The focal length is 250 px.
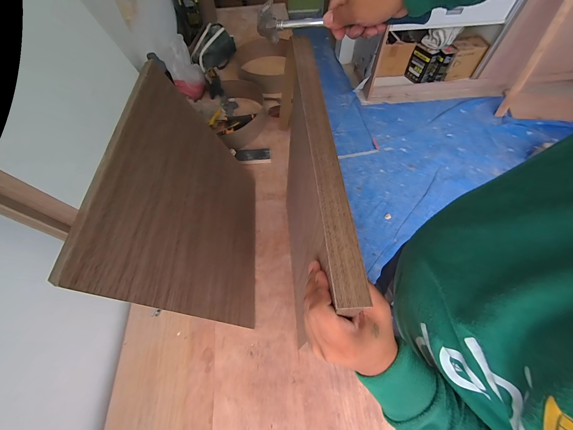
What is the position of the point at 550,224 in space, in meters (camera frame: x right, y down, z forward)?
(0.185, 0.006, 0.176)

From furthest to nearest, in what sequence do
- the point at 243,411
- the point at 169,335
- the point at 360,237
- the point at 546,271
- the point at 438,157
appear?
the point at 438,157
the point at 360,237
the point at 169,335
the point at 243,411
the point at 546,271

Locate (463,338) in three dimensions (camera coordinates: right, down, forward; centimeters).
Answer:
(16.1, 11.2, 22.8)

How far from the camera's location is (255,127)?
0.925m

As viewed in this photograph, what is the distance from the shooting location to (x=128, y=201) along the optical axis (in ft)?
1.241

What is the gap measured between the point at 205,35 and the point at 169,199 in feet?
3.890

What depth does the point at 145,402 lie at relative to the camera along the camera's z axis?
1.798ft

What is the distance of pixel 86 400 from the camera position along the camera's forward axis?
74.1 cm

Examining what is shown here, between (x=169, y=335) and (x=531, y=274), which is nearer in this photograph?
(x=531, y=274)

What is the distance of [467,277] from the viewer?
23.7 centimetres

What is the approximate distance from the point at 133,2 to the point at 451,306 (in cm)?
119.0

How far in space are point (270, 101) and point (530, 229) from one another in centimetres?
107.1

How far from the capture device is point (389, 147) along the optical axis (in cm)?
174.7

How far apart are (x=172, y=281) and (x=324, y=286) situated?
28.7cm

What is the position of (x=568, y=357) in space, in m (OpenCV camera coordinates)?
(0.170, 0.086, 0.151)

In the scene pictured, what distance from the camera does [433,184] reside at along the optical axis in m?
1.574

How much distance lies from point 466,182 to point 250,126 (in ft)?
4.644

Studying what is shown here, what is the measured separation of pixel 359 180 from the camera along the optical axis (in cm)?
162.8

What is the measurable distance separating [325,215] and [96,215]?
0.295 metres

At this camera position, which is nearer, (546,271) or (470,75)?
(546,271)

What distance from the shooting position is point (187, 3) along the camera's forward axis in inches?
48.13

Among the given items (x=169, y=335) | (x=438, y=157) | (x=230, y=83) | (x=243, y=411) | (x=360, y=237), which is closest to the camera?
(x=243, y=411)

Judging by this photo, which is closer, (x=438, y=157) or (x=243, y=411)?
(x=243, y=411)
